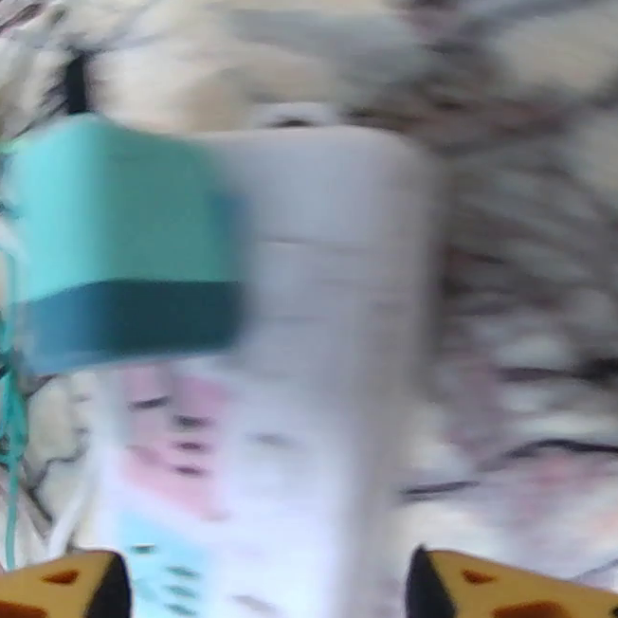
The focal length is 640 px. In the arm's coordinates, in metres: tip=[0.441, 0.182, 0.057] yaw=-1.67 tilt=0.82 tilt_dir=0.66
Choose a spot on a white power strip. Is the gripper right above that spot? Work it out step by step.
White power strip: pixel (249, 466)
Spot straight below the gripper: (436, 445)
Gap right in the picture ~ -0.030 m
Gap up in the picture ~ -0.002 m
Picture right, in the arm's axes = (cos(yaw), sin(yaw)) = (cos(-1.67), sin(-1.67)) = (-0.099, -0.995)
Picture up, in the arm's axes = (-sin(yaw), cos(yaw)) = (0.995, -0.099)
Move = gap right * picture right + gap up * picture up = -0.030 * (-0.099, -0.995) + (-0.002) * (0.995, -0.099) = (0.001, 0.030) m
Goal = tip + move = (0.441, 0.182) + (0.001, 0.030) = (0.442, 0.212) m
Distance to move = sqrt(0.001**2 + 0.030**2) = 0.030 m
Lined up (within 0.02 m)? 0.030 >= 0.02, so no
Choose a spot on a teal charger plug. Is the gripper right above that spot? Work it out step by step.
Teal charger plug: pixel (123, 216)
Spot straight below the gripper: (436, 445)
Gap right in the picture ~ -0.032 m
Gap up in the picture ~ 0.050 m
Picture right, in the arm's axes = (cos(yaw), sin(yaw)) = (cos(-1.67), sin(-1.67)) = (-0.099, -0.995)
Picture up, in the arm's axes = (-sin(yaw), cos(yaw)) = (0.995, -0.099)
Move = gap right * picture right + gap up * picture up = -0.032 * (-0.099, -0.995) + 0.050 * (0.995, -0.099) = (0.053, 0.027) m
Goal = tip + move = (0.441, 0.182) + (0.053, 0.027) = (0.494, 0.209) m
Distance to move = sqrt(0.053**2 + 0.027**2) = 0.059 m
Lined up (within 0.02 m)? 0.059 >= 0.02, so no
